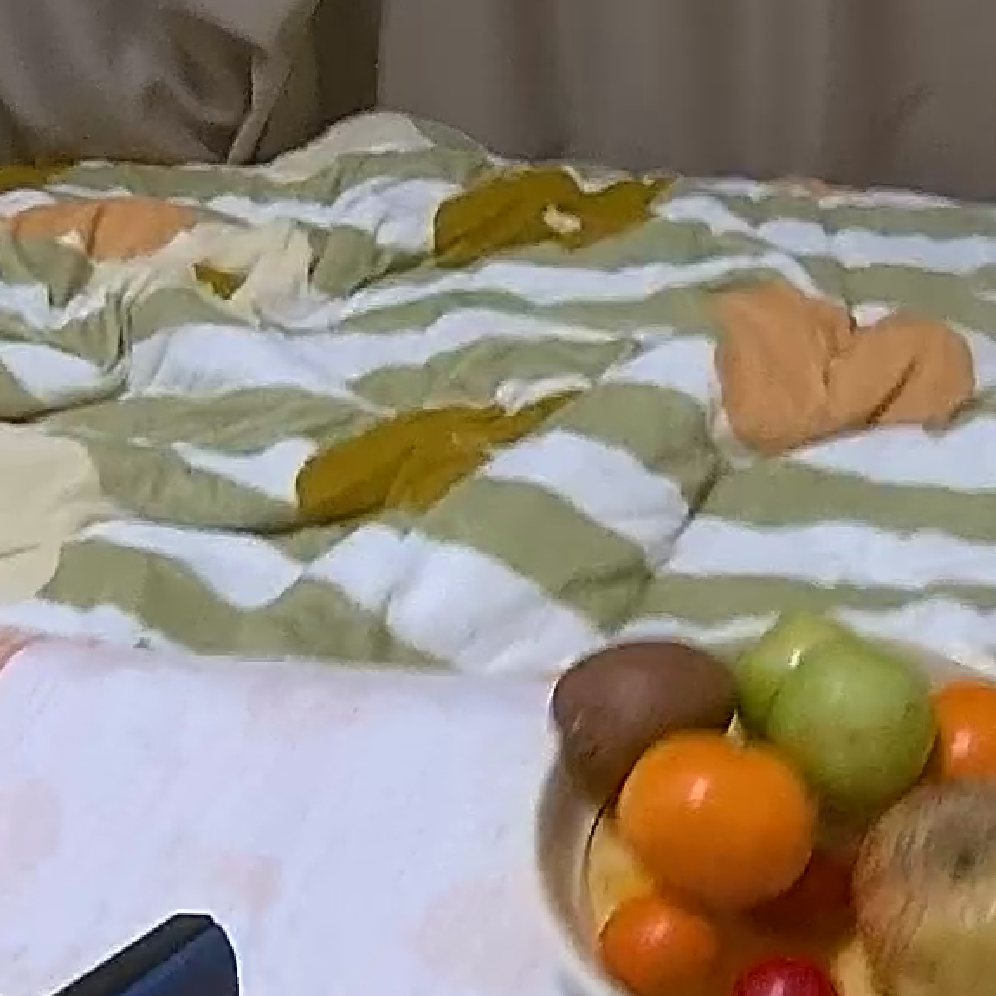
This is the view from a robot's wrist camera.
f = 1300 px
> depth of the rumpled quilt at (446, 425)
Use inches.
Depth: 37.6 in.
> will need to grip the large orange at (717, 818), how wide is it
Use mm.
Looks like 59 mm.
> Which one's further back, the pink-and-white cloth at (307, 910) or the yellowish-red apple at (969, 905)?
The pink-and-white cloth, I'd say.
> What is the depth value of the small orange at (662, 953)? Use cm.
The depth is 36.5 cm.
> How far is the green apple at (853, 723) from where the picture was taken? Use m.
About 0.380 m.
